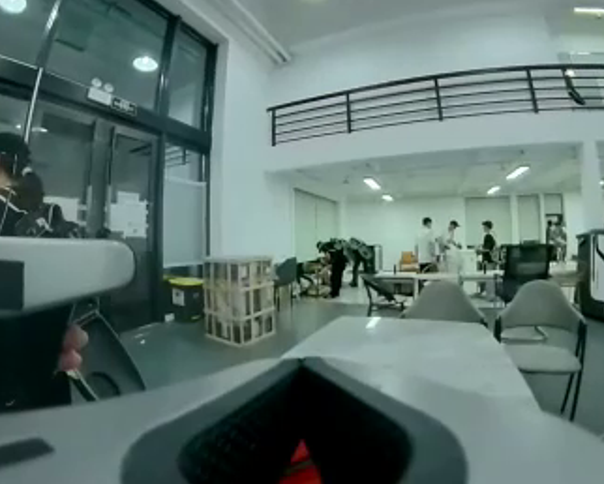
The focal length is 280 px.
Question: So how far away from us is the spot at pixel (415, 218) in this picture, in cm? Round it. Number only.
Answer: 693

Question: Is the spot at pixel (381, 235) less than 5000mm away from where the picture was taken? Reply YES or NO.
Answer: NO

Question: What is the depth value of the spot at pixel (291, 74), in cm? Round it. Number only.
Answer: 508

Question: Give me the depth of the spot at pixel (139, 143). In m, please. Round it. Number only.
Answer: 3.15

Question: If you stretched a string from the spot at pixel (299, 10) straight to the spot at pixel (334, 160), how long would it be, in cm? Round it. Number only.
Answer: 296

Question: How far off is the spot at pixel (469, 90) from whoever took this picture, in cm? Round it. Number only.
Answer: 379

